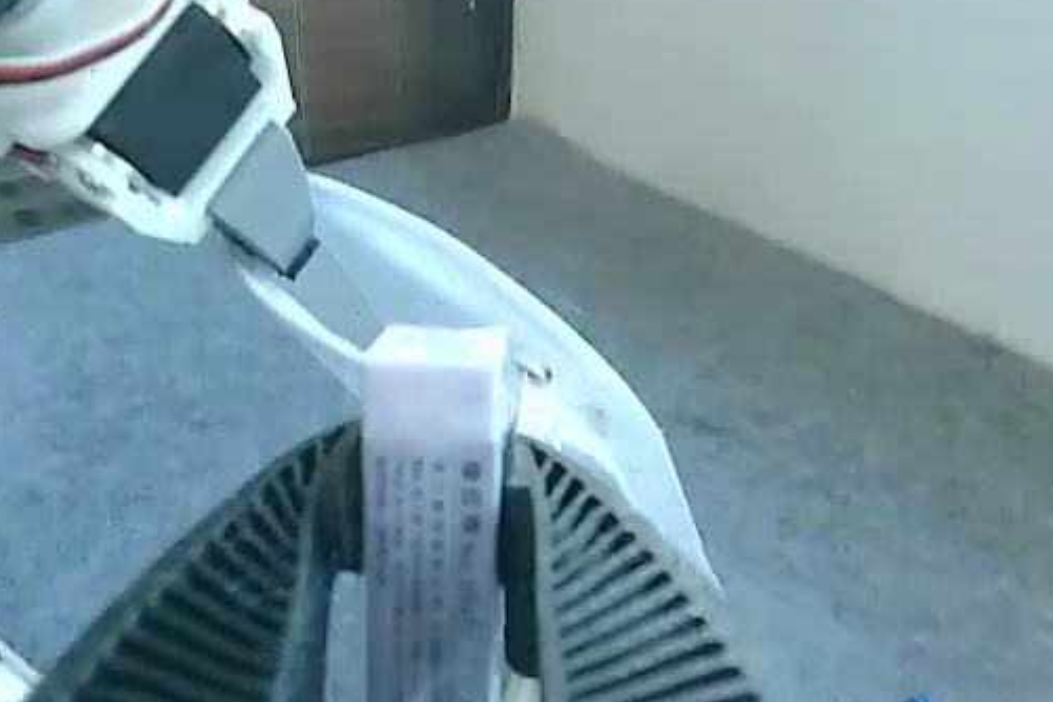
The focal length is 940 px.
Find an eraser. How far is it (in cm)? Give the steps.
Location: (434, 534)
Endpoints: (364, 550), (497, 550)
Span in the image = 497 − 364 = 133 px
Physical span ≈ 1.6 cm
Depth = focal length × physical span / span in the image = 940 × 1.6 / 133 = 11.3 cm
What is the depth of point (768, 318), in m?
0.558
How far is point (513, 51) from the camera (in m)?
0.837
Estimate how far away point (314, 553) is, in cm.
10.2
